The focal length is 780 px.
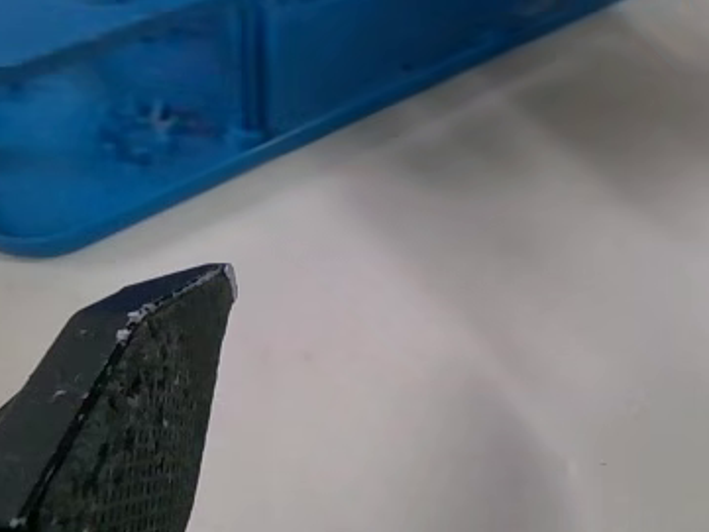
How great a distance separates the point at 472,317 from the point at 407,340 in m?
0.01

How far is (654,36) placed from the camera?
203mm

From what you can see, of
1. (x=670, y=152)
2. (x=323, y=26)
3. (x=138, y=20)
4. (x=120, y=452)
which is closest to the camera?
(x=120, y=452)

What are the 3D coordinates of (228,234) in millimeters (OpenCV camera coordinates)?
(-24, -6, 156)

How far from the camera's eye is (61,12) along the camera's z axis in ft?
0.40

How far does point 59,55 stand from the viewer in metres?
0.12

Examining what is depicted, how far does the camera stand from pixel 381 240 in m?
0.16

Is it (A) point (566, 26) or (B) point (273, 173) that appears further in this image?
(A) point (566, 26)

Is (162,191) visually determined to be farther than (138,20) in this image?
Yes

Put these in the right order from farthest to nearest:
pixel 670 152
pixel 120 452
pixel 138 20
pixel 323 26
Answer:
1. pixel 670 152
2. pixel 323 26
3. pixel 138 20
4. pixel 120 452

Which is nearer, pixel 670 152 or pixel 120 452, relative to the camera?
pixel 120 452

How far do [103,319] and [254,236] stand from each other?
0.08 meters

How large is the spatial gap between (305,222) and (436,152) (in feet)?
0.12

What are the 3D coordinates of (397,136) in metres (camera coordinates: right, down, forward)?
(0.010, -0.029, 0.175)

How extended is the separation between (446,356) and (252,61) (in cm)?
6.6

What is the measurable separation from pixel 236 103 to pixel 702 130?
4.41 inches

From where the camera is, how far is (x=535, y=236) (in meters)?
0.16

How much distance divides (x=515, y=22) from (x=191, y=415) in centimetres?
14.1

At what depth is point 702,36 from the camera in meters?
0.20

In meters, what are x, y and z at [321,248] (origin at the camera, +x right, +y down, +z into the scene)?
(-0.006, -0.004, 0.156)

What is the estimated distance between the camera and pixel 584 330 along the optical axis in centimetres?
14.8

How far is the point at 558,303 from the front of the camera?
0.496 ft

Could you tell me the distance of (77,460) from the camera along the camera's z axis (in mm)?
64
